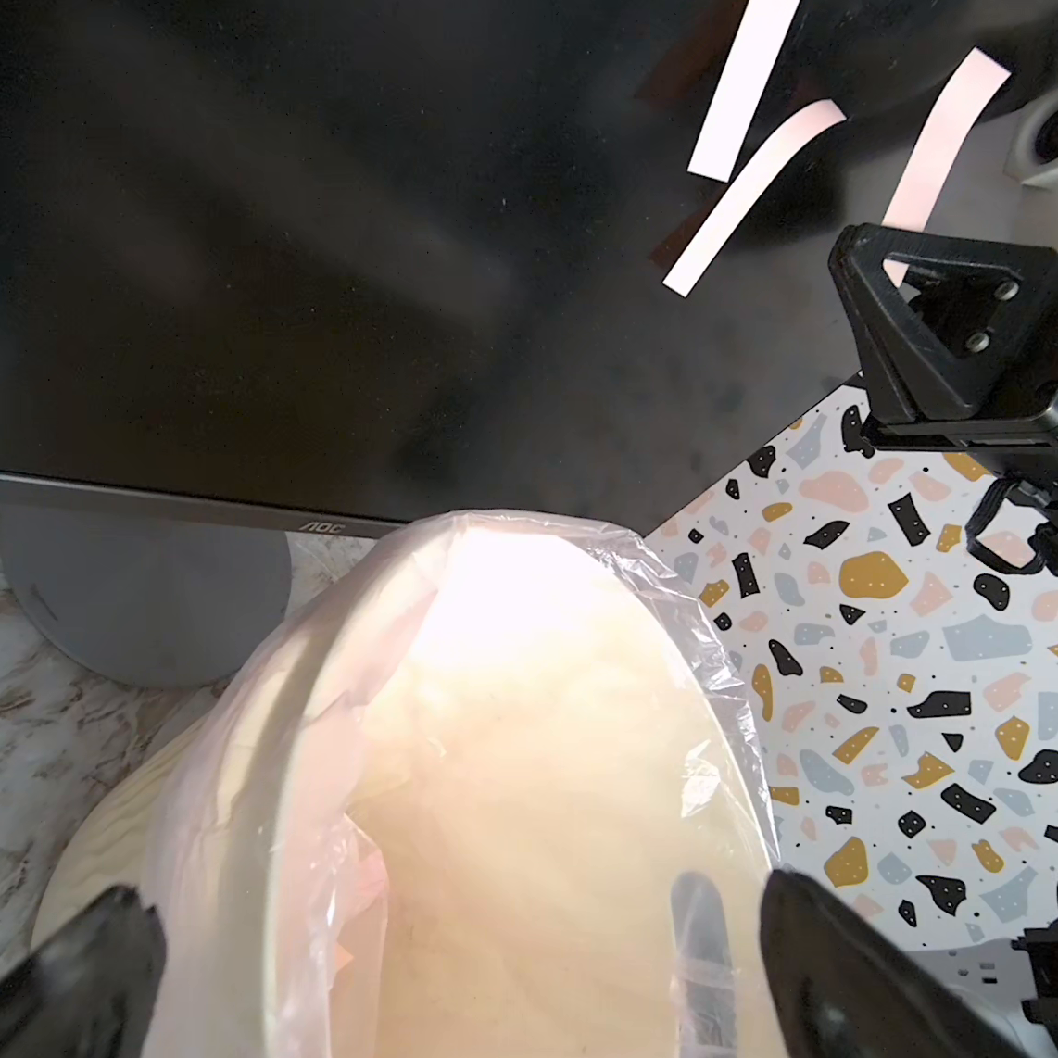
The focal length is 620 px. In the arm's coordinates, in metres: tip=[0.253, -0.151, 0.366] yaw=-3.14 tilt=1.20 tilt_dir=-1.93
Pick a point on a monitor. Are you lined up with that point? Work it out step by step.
Monitor: at (66, 220)
Spot straight below the gripper: (296, 928)
Error right in the image: about -0.088 m
Error up in the image: about 0.141 m
Image right, in the arm's axes = (cos(yaw), sin(yaw)) = (cos(-3.14), sin(-3.14)) = (-1.000, -0.002)
Image up, in the arm's axes = (-sin(yaw), cos(yaw)) = (0.002, -1.000)
Move = error right * image right + error up * image up = -0.088 * (-1.000, -0.002) + 0.141 * (0.002, -1.000) = (0.088, -0.141) m
Target = tip + move = (0.253, -0.151) + (0.088, -0.141) = (0.341, -0.292) m
Length of the move = sqrt(0.088^2 + (-0.141)^2) = 0.166 m
Lined up (within 0.02 m)? 0.166 >= 0.02, so no
